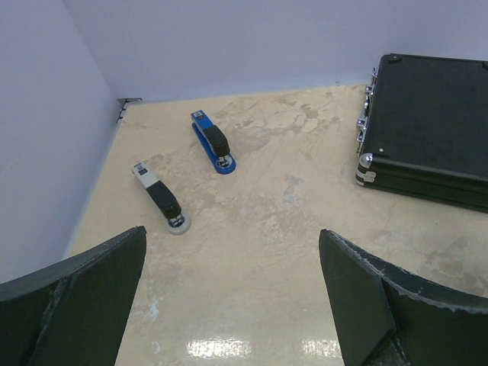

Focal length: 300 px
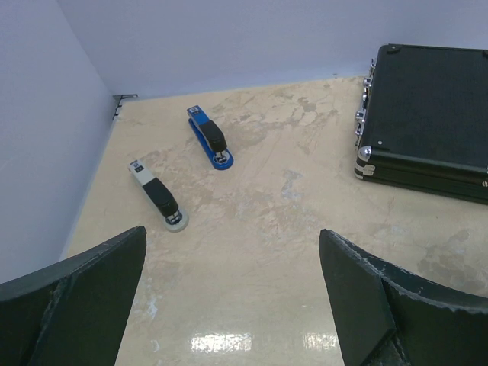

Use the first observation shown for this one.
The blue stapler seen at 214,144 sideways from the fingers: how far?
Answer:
4.5 cm to the left.
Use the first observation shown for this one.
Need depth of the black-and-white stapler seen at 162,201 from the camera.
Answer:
Around 41.7 cm.
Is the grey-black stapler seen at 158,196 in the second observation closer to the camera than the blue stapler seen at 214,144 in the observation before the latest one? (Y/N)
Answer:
Y.
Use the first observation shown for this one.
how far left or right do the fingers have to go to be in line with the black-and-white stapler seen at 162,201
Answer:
11.2 cm to the left.
